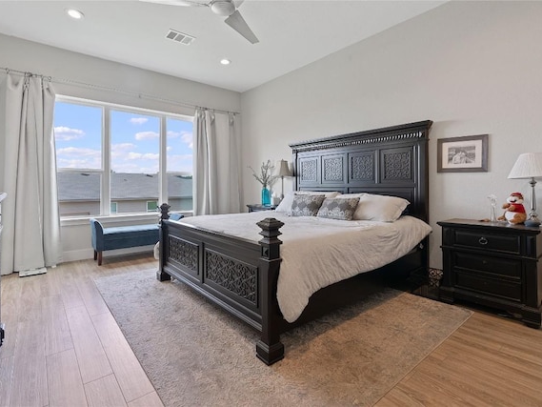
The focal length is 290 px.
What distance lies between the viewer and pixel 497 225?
2500mm

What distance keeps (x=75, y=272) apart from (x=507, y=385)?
4.48 metres

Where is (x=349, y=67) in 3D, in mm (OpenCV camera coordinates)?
(1094, -1910, 4095)

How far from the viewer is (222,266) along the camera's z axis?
8.02 feet

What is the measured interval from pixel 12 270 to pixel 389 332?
4.51 meters

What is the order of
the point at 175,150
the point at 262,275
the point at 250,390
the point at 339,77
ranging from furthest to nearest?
the point at 175,150 > the point at 339,77 > the point at 262,275 > the point at 250,390

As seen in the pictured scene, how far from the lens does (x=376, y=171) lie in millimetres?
3710

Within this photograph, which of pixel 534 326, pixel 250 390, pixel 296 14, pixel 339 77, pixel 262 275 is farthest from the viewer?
pixel 339 77

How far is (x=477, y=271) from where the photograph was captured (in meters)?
2.63

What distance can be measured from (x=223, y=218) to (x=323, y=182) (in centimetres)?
176

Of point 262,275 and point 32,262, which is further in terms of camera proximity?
point 32,262

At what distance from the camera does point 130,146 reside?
4972mm

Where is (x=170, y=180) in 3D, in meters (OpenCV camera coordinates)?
(-1.87, -0.43, 5.45)

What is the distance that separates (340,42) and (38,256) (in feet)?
16.3

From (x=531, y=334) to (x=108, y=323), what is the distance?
3315 mm

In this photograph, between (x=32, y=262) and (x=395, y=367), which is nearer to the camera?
(x=395, y=367)

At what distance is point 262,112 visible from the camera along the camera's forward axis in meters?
5.65

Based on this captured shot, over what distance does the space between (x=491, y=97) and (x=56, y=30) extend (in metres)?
5.02

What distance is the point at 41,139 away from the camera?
392cm

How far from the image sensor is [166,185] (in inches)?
209

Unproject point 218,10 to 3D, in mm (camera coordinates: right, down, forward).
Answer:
(-493, -1812, 2740)

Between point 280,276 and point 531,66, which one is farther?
point 531,66

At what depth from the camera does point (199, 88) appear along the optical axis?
552 cm
